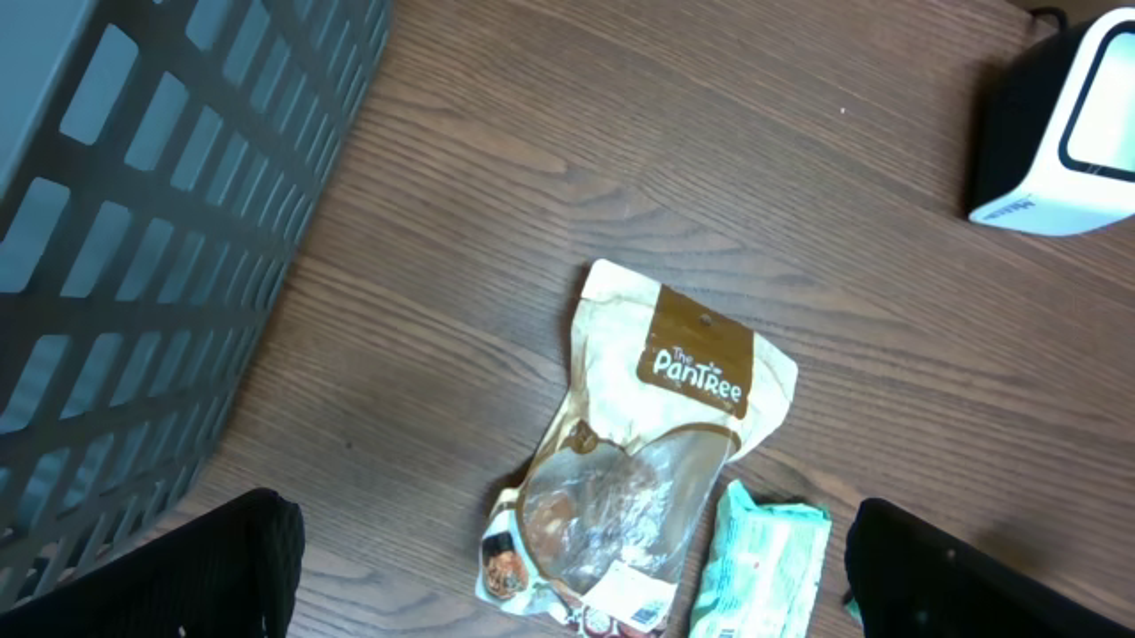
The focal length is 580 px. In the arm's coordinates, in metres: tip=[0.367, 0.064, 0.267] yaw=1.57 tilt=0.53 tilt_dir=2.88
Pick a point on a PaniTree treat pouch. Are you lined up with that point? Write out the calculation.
PaniTree treat pouch: at (683, 381)
Going straight down, the gripper lands at: (504, 395)
Error right in the picture ~ 0.100 m
Error up in the picture ~ 0.011 m
Picture right, in the arm's axes = (cos(yaw), sin(yaw)) = (cos(1.57), sin(1.57)) = (0.001, 1.000)
Picture up, in the arm's axes = (-sin(yaw), cos(yaw)) = (-1.000, 0.001)
Move = error right * picture right + error up * picture up = 0.100 * (0.001, 1.000) + 0.011 * (-1.000, 0.001) = (-0.011, 0.100) m
New position = tip + move = (0.367, 0.064) + (-0.011, 0.100) = (0.356, 0.164) m
Length of the move = sqrt((-0.011)**2 + 0.100**2) = 0.101 m
Lined up (within 0.02 m)? 0.101 >= 0.02, so no
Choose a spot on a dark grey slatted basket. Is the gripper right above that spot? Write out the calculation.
Dark grey slatted basket: at (180, 100)
Going straight down, the gripper lands at: (504, 395)
Error right in the picture ~ -0.101 m
Error up in the picture ~ 0.100 m
Picture right, in the arm's axes = (cos(yaw), sin(yaw)) = (cos(1.57), sin(1.57)) = (0.001, 1.000)
Picture up, in the arm's axes = (-sin(yaw), cos(yaw)) = (-1.000, 0.001)
Move = error right * picture right + error up * picture up = -0.101 * (0.001, 1.000) + 0.100 * (-1.000, 0.001) = (-0.100, -0.101) m
New position = tip + move = (0.367, 0.064) + (-0.100, -0.101) = (0.267, -0.037) m
Length of the move = sqrt((-0.100)**2 + (-0.101)**2) = 0.142 m
Lined up (within 0.02 m)? 0.142 >= 0.02, so no
